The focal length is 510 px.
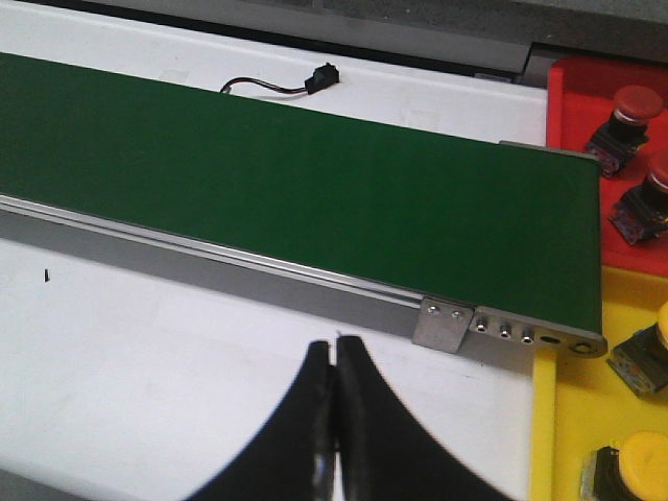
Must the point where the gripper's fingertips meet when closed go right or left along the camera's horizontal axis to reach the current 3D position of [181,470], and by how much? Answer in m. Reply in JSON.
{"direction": "left", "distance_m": 0.101}

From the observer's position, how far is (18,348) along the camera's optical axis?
0.391 m

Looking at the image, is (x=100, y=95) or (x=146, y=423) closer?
(x=146, y=423)

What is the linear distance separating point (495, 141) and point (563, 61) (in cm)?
11.2

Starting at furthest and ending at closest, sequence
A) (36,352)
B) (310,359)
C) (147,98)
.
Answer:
(147,98) > (36,352) > (310,359)

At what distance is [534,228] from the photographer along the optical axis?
14.26 inches

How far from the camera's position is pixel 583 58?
0.514 meters

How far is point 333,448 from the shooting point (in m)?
0.084

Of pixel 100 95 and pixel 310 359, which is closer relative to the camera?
pixel 310 359

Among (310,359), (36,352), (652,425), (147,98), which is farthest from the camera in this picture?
(147,98)

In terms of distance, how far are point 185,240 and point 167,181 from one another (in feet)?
0.193

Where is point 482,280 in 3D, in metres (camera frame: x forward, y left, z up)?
(0.339, -0.100, -0.027)

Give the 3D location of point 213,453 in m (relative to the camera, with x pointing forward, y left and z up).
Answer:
(0.346, 0.079, -0.144)

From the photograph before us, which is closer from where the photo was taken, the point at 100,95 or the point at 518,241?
the point at 518,241

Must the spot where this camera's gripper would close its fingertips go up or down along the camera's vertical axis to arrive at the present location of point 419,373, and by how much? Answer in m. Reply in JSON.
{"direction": "down", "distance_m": 0.066}

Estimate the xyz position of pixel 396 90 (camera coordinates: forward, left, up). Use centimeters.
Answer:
(55.5, -7.0, 16.0)

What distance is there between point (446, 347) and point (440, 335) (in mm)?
17

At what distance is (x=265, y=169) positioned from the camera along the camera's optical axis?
1.306 ft

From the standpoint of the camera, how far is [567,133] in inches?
20.14

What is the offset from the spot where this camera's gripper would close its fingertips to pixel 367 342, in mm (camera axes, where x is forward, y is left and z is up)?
(274, -25, -47)

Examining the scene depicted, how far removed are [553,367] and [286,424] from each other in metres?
0.314

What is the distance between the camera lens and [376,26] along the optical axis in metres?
0.560

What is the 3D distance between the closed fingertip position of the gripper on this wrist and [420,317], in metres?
0.244

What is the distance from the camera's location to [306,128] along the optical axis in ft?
1.385

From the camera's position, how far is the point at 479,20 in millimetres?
506

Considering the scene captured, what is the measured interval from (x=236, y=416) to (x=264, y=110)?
24.5cm

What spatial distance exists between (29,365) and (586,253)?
0.405 meters
